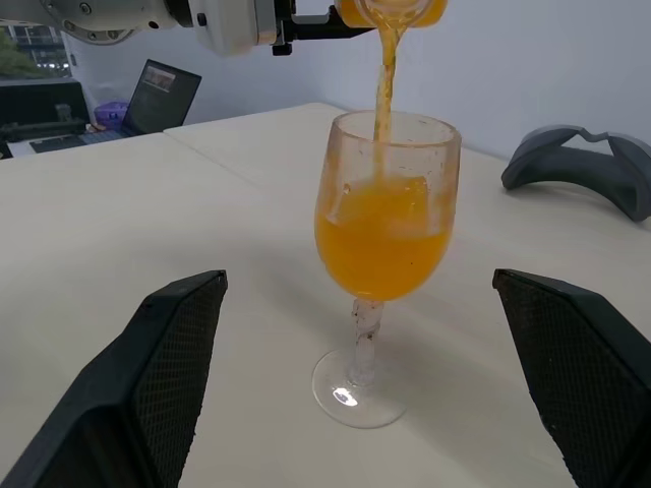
| depth excess of the surface at (440, 395) over the surface at (140, 467) | 20.0 cm. |
| sensor-to-surface at (516, 203) distance | 50.3 cm. |
| the surface at (350, 419) z distance from camera | 24.4 cm. |
| the surface at (347, 165) z-depth | 17.7 cm. |
| the surface at (630, 177) compared to the surface at (378, 381), nearer | The surface at (378, 381). |
